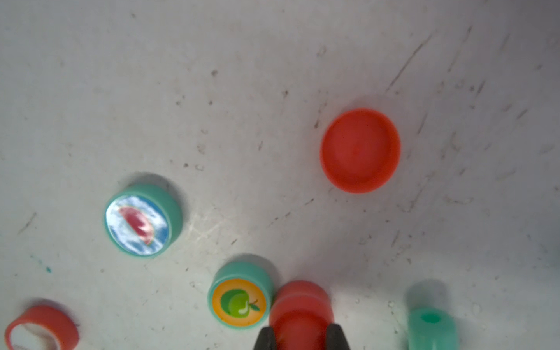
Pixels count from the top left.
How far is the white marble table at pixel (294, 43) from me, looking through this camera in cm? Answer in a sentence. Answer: It's about 9 cm away.
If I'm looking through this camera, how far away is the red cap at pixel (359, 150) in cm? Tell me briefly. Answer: Roughly 9 cm from the viewpoint.
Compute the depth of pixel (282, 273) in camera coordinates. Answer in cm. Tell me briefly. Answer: 11 cm.
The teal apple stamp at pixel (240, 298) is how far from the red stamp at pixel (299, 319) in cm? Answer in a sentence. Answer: It comes to 3 cm.
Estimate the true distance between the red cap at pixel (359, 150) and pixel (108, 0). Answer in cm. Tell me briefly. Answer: Estimated: 9 cm.
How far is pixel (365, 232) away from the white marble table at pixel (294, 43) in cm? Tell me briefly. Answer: Best guess: 7 cm.
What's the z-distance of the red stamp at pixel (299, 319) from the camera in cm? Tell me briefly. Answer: 9 cm from the camera.
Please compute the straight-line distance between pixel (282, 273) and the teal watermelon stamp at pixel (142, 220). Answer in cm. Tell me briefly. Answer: Roughly 6 cm.
